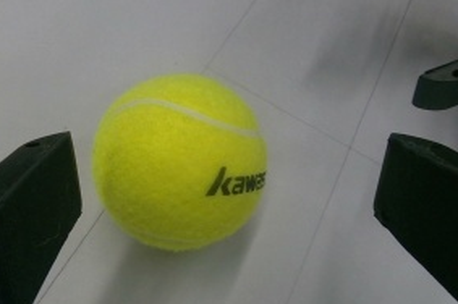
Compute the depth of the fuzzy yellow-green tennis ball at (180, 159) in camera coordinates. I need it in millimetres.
106mm

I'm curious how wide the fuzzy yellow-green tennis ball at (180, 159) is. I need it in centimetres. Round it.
6cm

